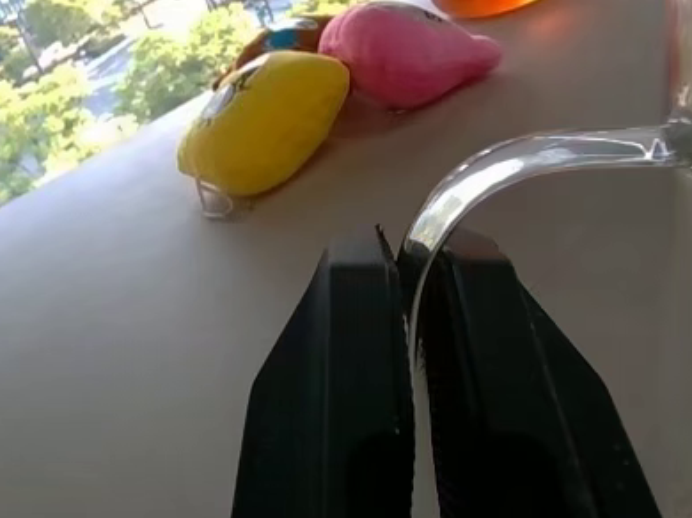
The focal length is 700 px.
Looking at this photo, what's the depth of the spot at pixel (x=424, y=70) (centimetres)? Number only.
36.8
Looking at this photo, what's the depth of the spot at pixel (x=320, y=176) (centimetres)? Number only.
38.0
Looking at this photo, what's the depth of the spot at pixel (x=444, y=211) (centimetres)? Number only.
9.4
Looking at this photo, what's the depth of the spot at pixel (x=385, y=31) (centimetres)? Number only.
36.9
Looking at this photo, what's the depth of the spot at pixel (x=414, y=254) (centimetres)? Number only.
9.1
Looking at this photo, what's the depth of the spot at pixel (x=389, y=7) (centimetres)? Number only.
37.3
